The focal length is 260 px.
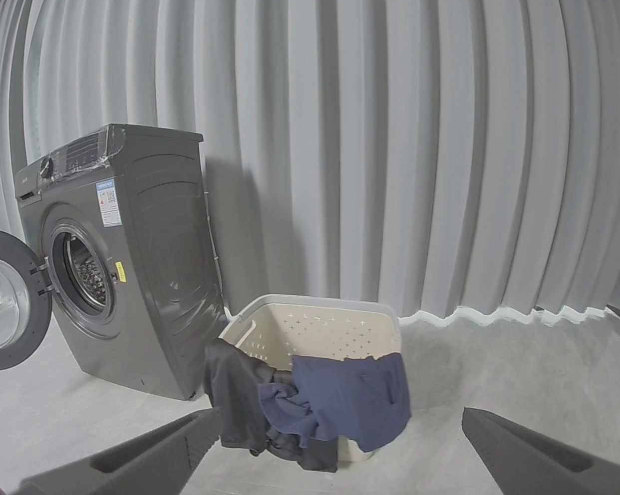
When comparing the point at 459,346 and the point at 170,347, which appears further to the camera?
the point at 459,346

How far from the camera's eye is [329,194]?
1049 millimetres

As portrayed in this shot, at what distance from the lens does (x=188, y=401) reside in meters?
0.751

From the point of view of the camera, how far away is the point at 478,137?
0.874m

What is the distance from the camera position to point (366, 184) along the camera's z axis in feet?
3.234

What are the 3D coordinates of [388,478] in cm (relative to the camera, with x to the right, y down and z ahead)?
(18.0, 56.0, 46.2)

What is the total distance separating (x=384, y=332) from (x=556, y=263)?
1.078m

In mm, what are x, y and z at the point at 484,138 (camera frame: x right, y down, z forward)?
(702, -471, 902)

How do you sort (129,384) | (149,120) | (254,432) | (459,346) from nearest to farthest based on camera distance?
(254,432) → (129,384) → (459,346) → (149,120)

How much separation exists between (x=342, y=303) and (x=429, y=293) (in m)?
0.655

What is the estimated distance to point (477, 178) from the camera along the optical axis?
935 mm

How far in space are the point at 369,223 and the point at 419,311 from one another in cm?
51.7

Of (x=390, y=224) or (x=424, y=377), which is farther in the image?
(x=390, y=224)

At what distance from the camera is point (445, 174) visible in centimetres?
97.0

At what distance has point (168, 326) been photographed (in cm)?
70.5

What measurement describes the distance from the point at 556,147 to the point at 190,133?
1.436 m

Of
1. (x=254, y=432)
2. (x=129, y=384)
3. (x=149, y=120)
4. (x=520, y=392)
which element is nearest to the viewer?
(x=254, y=432)

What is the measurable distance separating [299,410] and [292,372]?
7.1cm

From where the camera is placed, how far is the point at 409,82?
2.860 ft

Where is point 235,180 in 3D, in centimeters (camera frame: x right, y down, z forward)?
(-32.3, -29.4, 111.0)

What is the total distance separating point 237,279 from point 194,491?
0.878 m

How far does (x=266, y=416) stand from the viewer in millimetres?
417

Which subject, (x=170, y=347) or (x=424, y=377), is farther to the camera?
(x=424, y=377)
